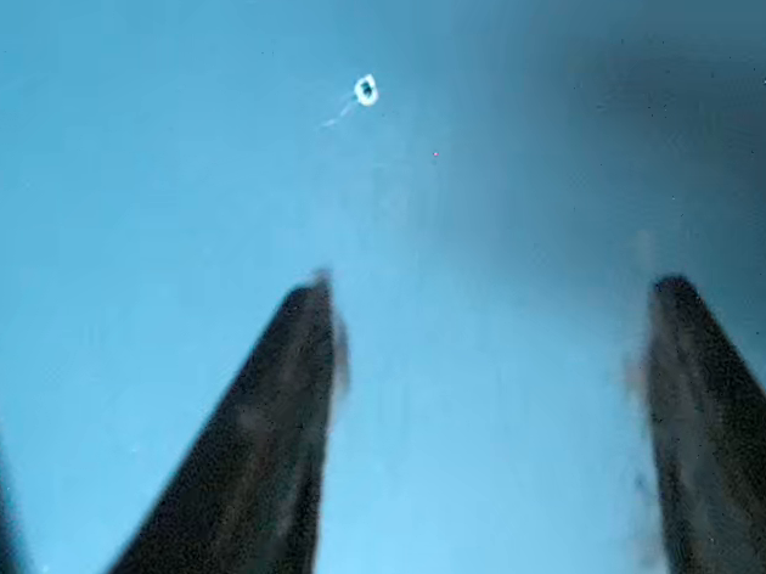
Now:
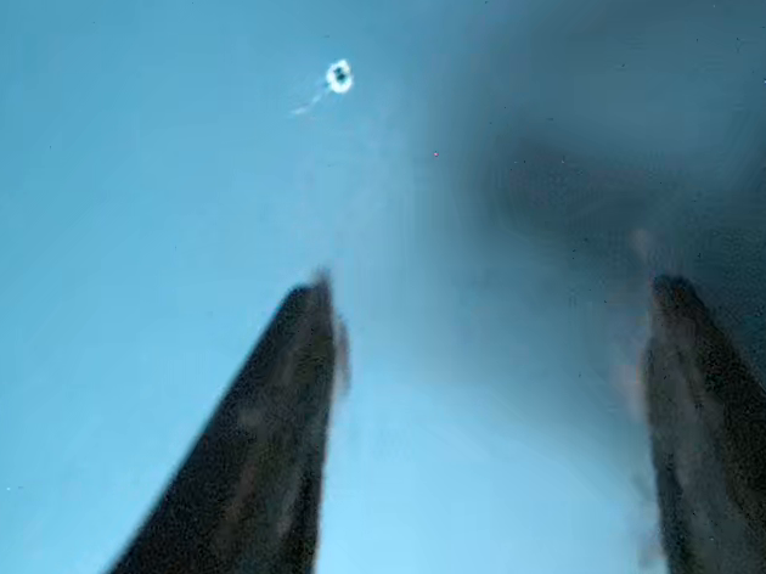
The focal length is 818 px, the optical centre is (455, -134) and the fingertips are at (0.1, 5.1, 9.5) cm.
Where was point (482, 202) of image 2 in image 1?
[489, 203]
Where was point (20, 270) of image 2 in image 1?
[73, 273]
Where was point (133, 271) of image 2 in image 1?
[175, 272]
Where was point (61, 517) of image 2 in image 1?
[110, 498]
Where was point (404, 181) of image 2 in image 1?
[420, 184]
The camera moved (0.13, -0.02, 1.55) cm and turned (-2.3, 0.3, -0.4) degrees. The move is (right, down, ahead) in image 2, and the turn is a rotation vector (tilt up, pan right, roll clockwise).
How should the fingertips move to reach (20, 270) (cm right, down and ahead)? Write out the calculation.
Same point in image 1: (73, 273)
Lens distortion: small
Without the rotation = (73, 273) rotated by (2.3, -0.3, 0.4) degrees = (72, 231)
Parallax in x = 72 - 20 = 52 px
Pixels from centre = 72 - 455 = -383 px
Depth = (focal length * move right - pixels from centre * move ahead) / parallax = (818 * 0.13 - (-383) * 1.55) / 52 = (106.34 - (-593.65)) / 52 = 699.99 / 52 = 13.5 cm
Right of the camera ≈ -7.2 cm
Down from the camera ≈ 6.2 cm
From the fingertips = (right, down, depth) - fingertips = (-7.2, 6.2, 13.5) - (0.1, 5.1, 9.5) = (-7.3, 1.1, 4.0) cm
If I closed now, would that point be between the fingertips? no
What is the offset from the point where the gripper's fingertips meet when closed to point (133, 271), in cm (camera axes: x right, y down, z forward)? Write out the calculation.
Same point in image 1: (175, 272)
Lens distortion: small
Without the rotation = (175, 272) rotated by (2.3, -0.3, 0.4) degrees = (173, 231)
Parallax in x = 173 - 133 = 40 px
Pixels from centre = 173 - 455 = -282 px
Depth = (focal length * move right - pixels from centre * move ahead) / parallax = (818 * 0.13 - (-282) * 1.55) / 40 = (106.34 - (-437.1)) / 40 = 543.44 / 40 = 13.6 cm
Right of the camera ≈ -5.4 cm
Down from the camera ≈ 6.3 cm
From the fingertips = (right, down, depth) - fingertips = (-5.4, 6.3, 13.6) - (0.1, 5.1, 9.5) = (-5.5, 1.2, 4.1) cm
If I closed now, would that point be between the fingertips? no
